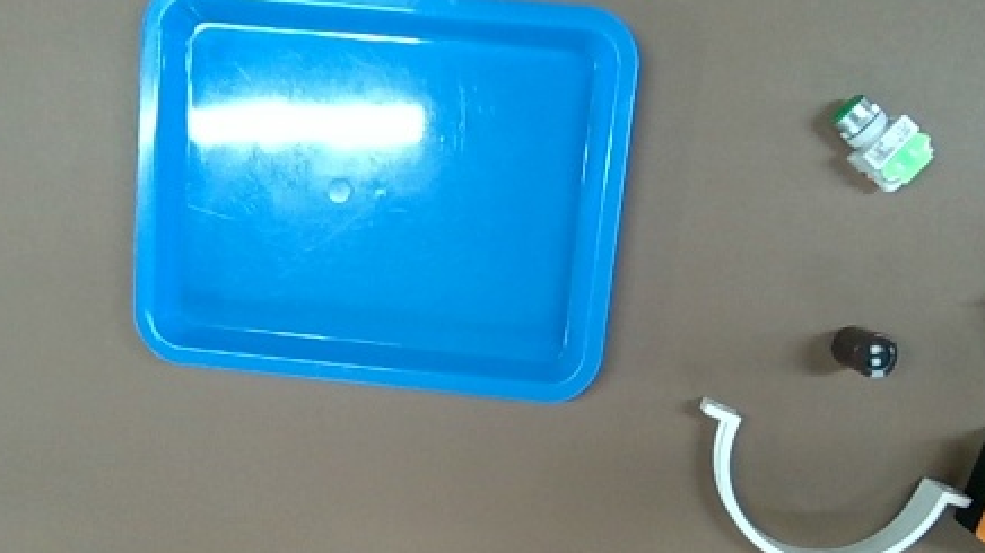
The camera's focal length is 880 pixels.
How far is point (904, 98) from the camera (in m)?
0.587
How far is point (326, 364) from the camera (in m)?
0.621
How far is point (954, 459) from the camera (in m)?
0.627
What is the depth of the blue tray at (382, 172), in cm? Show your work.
Real size ≈ 33.0 cm
Edge pixels: (138, 160), (619, 210)
Size in pixels = √((619 − 138)² + (210 − 160)²) = 484 px
Depth = focal length × real size / size in pixels = 880 × 33.0 / 484 = 60.0 cm
